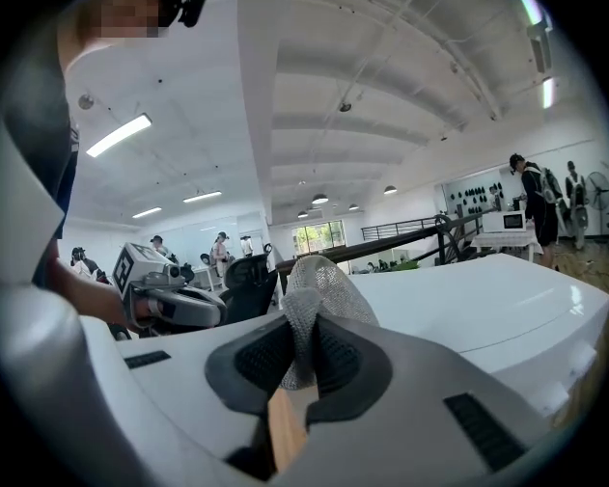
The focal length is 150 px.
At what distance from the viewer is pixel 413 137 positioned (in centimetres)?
345.3

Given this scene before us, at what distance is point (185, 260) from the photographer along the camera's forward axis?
443.6 centimetres

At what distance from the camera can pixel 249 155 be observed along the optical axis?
363.1 cm

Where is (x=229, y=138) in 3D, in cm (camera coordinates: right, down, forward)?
(-179.3, -249.7, 279.4)

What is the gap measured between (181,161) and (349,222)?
22.431 ft

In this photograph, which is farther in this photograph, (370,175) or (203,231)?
(370,175)

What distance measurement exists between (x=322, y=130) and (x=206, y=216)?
4.716 meters

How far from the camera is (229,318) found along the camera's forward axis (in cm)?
70.1

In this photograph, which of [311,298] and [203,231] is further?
[203,231]

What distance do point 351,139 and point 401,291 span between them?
471.2 centimetres

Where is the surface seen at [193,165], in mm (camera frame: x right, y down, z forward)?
(-3165, -2215, 3267)

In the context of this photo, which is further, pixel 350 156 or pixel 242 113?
pixel 350 156

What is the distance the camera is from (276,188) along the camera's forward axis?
560.5 cm

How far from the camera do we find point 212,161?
3.396 meters

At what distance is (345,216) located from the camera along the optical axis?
6809 mm

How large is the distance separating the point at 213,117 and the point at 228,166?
5.988 feet

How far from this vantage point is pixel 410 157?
453.4 centimetres

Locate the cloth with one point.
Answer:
(320, 284)
